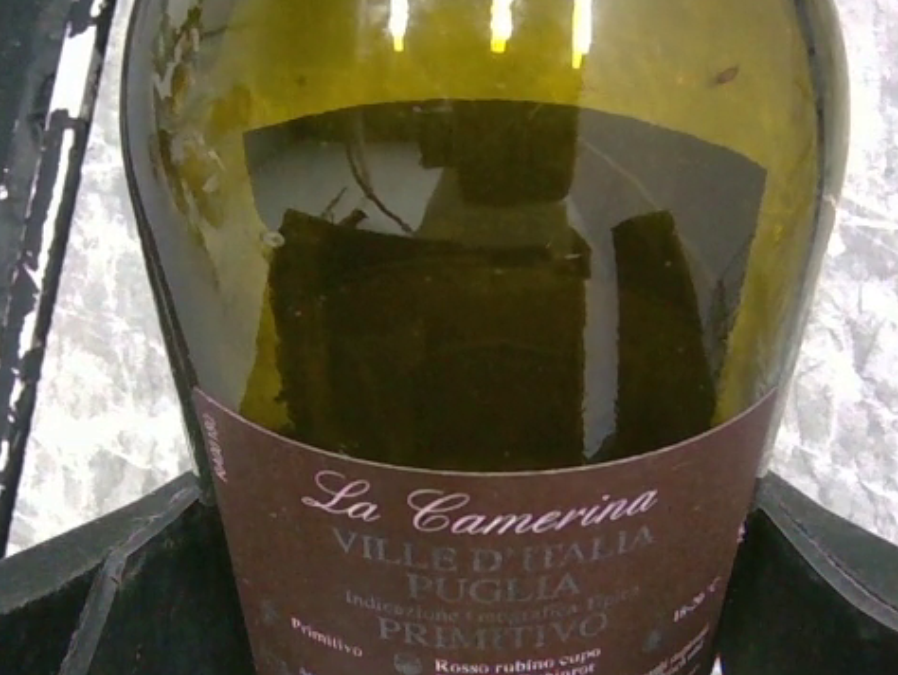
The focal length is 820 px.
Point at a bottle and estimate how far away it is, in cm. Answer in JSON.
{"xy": [485, 110], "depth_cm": 6.3}
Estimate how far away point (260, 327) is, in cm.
7.0
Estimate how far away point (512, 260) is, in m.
0.065
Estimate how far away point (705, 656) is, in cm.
10.4
